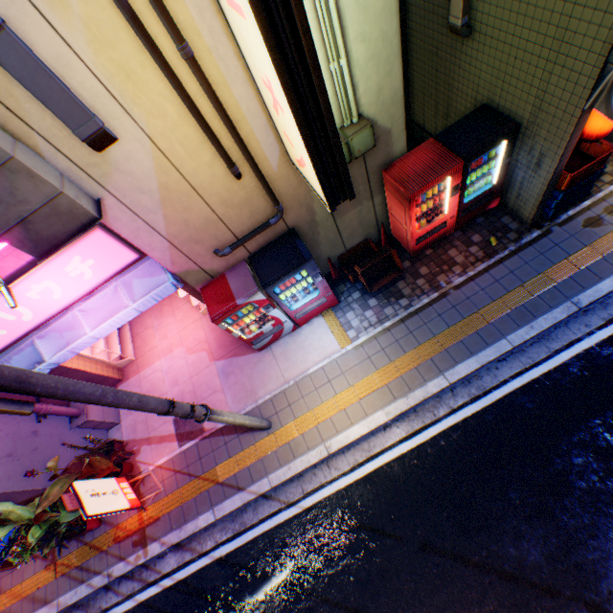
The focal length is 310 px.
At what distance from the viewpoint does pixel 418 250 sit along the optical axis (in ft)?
23.4

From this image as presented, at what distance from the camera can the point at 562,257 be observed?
621 centimetres

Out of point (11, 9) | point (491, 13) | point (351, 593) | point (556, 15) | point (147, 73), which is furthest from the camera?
point (351, 593)

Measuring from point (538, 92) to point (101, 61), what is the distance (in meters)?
6.13

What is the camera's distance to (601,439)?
5.07 m

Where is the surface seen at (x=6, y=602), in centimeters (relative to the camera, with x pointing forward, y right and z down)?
(712, -698, 689)

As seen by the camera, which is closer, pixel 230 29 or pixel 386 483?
pixel 230 29

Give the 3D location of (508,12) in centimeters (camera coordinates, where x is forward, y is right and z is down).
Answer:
(460, 303, -441)

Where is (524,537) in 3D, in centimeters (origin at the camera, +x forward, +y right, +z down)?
(489, 348, 369)

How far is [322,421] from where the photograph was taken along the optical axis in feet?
21.1

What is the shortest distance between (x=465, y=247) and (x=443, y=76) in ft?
11.9

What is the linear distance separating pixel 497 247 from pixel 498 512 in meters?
5.11

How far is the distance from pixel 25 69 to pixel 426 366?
7016mm

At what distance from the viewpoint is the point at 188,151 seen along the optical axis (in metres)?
4.26

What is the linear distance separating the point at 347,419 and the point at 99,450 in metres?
5.87

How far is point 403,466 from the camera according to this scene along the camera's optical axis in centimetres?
582

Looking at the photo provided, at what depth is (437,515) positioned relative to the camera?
5.36 meters

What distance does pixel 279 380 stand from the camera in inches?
281

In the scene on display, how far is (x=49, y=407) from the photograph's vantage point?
22.0ft

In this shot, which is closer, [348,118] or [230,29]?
[230,29]

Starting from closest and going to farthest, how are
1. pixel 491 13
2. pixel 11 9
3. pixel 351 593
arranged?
pixel 11 9
pixel 491 13
pixel 351 593

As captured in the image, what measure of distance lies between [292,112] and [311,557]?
7096mm

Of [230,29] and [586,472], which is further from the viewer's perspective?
[586,472]
